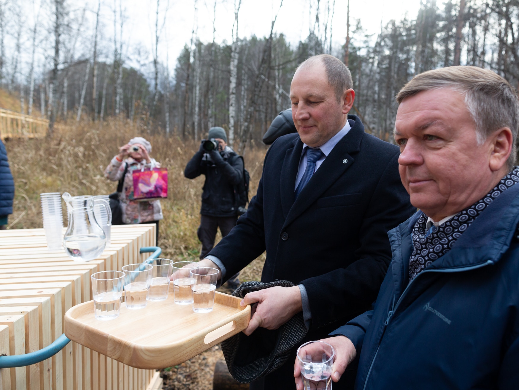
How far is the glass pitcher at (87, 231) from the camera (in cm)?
182.7
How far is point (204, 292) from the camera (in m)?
1.436
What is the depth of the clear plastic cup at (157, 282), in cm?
149.3
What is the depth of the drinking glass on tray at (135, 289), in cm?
140.9
